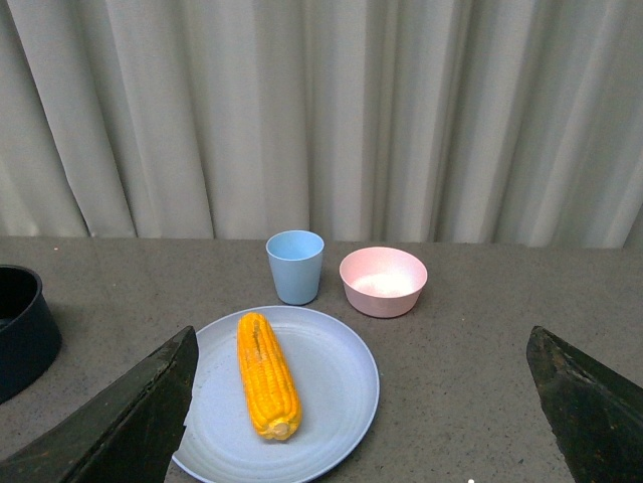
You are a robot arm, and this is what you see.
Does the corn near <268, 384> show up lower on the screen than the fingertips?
Yes.

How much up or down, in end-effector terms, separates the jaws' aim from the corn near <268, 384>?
22.9 centimetres down.

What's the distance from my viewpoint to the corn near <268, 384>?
About 37.3 centimetres.

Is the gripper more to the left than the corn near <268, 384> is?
No.

